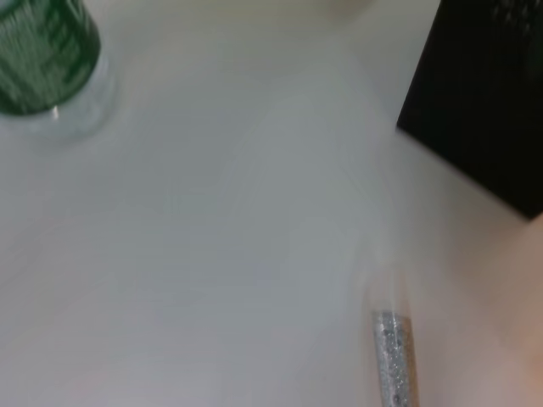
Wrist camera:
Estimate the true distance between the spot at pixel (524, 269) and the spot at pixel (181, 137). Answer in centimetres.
Just about 15.8 cm.
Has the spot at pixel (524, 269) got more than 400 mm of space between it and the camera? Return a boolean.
False
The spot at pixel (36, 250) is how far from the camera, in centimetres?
I'd say 22.4 cm.
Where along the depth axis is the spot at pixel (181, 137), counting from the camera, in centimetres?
The camera is 23.7 cm from the spot at pixel (181, 137).
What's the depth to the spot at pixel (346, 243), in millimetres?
The spot at pixel (346, 243) sits about 219 mm away.
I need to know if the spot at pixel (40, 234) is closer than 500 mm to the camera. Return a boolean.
True
